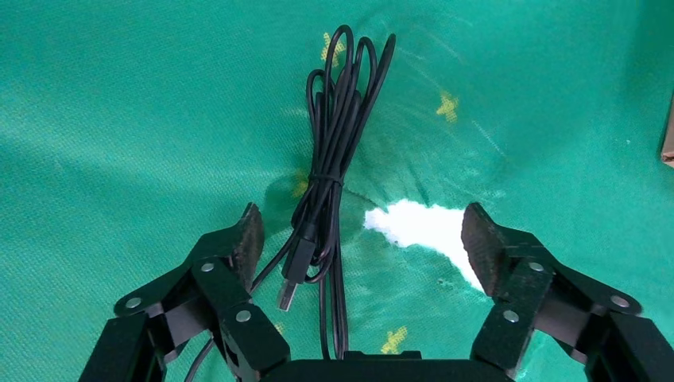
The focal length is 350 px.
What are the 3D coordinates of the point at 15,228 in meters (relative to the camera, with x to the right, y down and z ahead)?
(-0.133, 0.014, 0.141)

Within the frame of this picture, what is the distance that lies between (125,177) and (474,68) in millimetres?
181

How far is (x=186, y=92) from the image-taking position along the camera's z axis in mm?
155

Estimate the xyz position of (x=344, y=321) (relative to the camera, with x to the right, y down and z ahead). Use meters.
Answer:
(0.003, 0.061, 0.166)

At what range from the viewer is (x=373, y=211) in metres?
0.175

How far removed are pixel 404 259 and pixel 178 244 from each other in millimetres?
109

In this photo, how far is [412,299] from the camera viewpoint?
7.09 inches

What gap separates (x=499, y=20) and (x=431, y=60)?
4.9 centimetres

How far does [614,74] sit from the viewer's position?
0.684ft

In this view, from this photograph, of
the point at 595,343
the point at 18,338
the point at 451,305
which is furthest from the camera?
the point at 451,305

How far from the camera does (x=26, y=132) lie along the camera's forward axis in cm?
14.1

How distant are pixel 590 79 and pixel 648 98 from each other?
44 mm

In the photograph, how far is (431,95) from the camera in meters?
0.181

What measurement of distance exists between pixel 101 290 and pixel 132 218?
1.31 inches

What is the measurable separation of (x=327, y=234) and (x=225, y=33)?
0.103 m

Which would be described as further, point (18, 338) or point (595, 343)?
point (18, 338)

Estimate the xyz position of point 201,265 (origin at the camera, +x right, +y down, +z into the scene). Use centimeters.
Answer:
(-4.2, 2.1, 10.5)

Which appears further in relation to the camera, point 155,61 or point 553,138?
point 553,138

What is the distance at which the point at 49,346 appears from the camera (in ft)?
0.473

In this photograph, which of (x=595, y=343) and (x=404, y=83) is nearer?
(x=595, y=343)

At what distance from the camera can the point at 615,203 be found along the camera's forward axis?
0.209 meters

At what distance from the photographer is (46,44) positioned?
0.143 m

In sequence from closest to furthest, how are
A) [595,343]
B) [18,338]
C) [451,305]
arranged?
[595,343]
[18,338]
[451,305]
